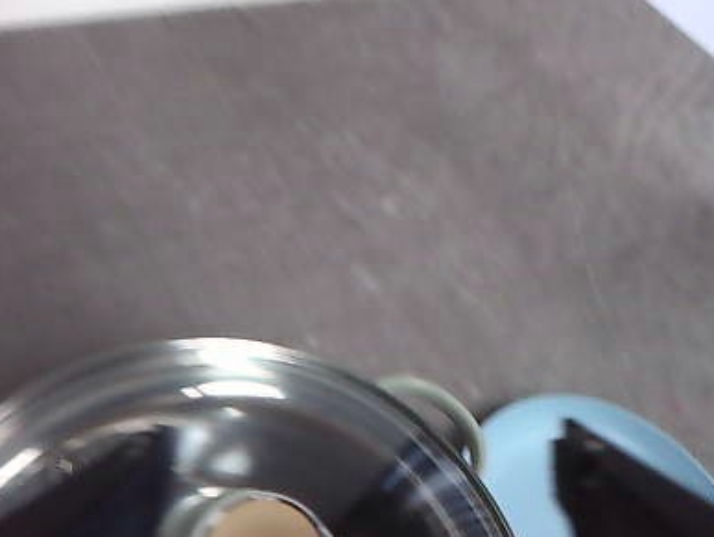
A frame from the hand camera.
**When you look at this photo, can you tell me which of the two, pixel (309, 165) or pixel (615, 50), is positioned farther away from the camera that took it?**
The more distant is pixel (615, 50).

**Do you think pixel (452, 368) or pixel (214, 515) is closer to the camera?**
Closer: pixel (214, 515)

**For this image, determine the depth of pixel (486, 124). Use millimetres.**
That's 765 mm.

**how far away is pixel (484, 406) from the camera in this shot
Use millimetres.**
560 mm.

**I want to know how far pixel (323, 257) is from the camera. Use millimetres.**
It's about 608 mm away.

